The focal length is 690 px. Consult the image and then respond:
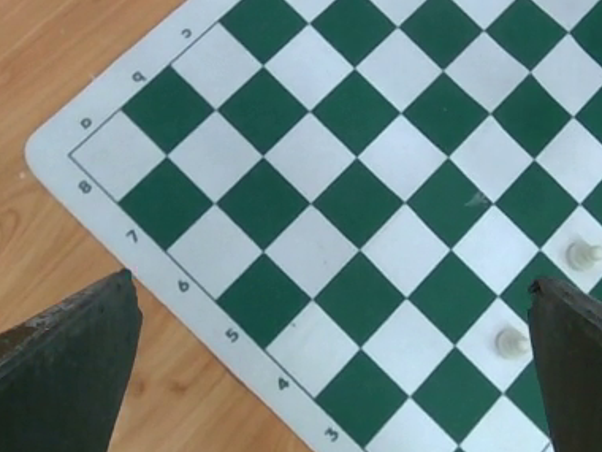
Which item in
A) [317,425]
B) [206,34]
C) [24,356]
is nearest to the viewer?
[24,356]

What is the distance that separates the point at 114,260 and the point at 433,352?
17.8cm

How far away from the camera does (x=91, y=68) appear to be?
1.256 ft

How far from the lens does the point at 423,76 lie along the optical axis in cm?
39.4

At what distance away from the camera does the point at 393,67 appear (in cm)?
39.3

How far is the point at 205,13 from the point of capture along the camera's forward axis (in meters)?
0.391

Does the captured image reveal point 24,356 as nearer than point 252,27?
Yes

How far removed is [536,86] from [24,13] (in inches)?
11.63

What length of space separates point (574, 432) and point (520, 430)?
0.881 ft

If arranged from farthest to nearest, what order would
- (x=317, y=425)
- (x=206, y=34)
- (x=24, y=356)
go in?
(x=206, y=34) > (x=317, y=425) > (x=24, y=356)

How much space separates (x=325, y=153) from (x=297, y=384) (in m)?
0.127

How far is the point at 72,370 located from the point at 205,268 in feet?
0.842

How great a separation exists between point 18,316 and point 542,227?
288 millimetres

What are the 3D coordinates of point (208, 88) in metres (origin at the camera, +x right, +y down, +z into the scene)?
(-0.051, -0.077, 0.385)

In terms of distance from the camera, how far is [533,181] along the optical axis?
38.9 centimetres

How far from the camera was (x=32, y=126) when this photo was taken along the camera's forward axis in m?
0.376

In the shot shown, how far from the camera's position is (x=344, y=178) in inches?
15.03

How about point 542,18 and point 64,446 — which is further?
point 542,18

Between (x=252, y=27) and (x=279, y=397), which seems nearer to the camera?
(x=279, y=397)

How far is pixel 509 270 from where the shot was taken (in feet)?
1.248

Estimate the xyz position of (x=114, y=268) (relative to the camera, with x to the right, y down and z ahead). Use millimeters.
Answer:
(-98, 22, 368)

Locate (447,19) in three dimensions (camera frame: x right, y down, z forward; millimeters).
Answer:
(87, -123, 400)

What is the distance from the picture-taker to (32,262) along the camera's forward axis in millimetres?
366
